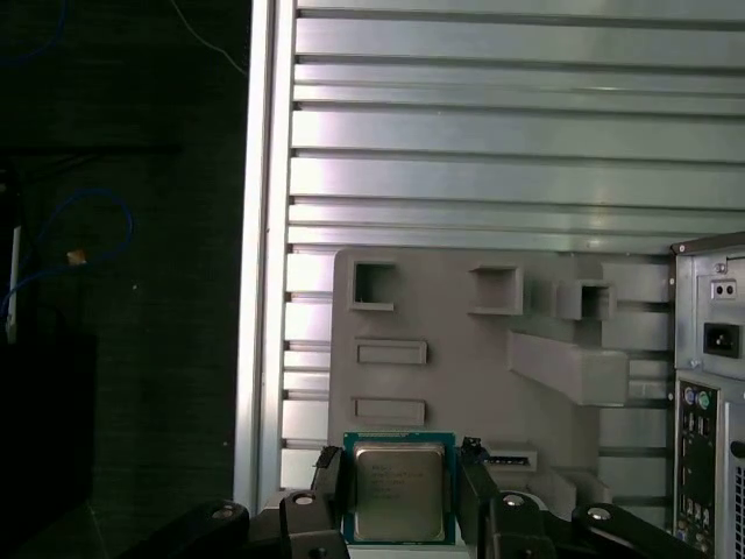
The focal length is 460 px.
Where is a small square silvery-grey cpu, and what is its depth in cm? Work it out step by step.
Location: (399, 478)
Edge pixels: (356, 492), (442, 492)
Size in the image = 442 - 356 = 86 px
True size ≈ 2.8 cm
Distance = focal length · true size / size in the image = 460 · 2.8 / 86 = 15.0 cm
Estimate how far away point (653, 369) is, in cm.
37.8
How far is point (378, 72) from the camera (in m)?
0.387
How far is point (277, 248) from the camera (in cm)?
38.1
